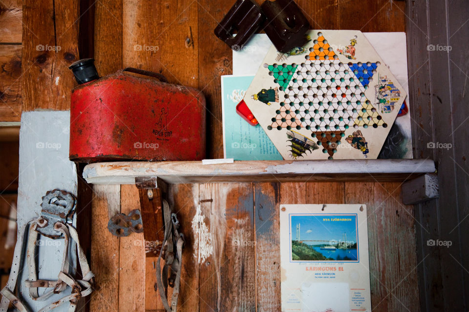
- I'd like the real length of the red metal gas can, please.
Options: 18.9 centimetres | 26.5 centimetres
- 26.5 centimetres
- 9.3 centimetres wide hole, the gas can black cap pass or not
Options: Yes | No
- Yes
